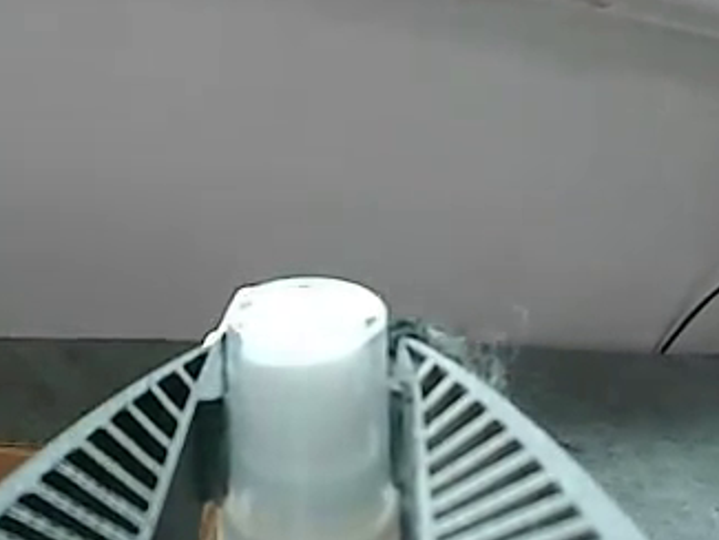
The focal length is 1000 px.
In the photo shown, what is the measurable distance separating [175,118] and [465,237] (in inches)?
8.44

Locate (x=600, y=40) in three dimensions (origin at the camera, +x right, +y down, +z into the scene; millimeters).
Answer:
(136, -130, 577)

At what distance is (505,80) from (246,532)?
1.534ft

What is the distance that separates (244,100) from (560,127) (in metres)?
0.207

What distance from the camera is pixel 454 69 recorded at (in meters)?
0.545

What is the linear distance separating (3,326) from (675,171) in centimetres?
43.4

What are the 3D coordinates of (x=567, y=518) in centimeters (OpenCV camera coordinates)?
(2.0, 2.4, 10.0)

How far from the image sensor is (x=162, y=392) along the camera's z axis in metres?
0.128

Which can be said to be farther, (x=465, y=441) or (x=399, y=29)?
(x=399, y=29)

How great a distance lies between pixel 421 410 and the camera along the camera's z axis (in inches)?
4.79

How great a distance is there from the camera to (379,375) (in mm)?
129

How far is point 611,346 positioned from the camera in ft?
2.461

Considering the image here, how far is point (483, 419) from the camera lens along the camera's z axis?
117mm

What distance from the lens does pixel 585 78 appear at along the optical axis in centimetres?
59.0

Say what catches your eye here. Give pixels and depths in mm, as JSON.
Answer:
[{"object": "pale wall", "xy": [7, 71], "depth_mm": 434}]

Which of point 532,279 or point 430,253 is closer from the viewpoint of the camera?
point 430,253

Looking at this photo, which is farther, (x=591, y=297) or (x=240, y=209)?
(x=591, y=297)

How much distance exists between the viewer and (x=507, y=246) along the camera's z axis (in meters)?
0.643
